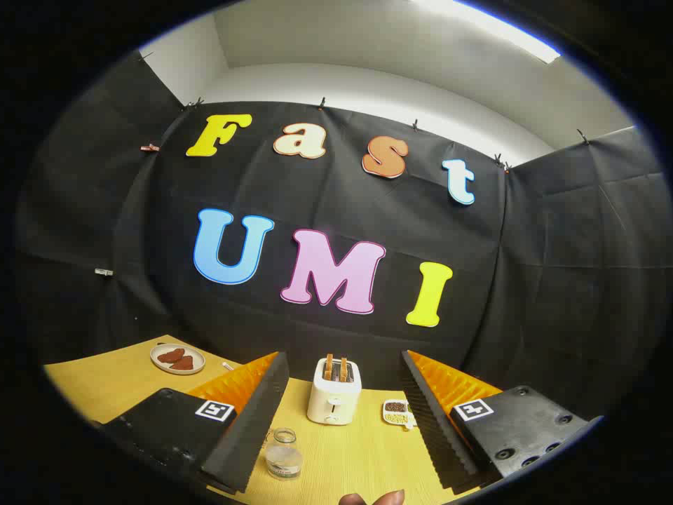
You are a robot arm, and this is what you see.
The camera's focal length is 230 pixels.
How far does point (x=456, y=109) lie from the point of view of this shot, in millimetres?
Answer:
Depth: 1040 millimetres.
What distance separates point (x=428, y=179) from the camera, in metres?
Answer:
Estimated at 0.895 metres.
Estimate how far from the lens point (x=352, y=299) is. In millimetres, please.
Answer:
Somewhere near 799 millimetres.
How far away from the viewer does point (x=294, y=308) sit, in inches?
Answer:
Depth: 30.9 inches.
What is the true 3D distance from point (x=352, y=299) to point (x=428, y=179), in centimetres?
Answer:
66.0 centimetres
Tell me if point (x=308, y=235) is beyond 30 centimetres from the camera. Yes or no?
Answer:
Yes.
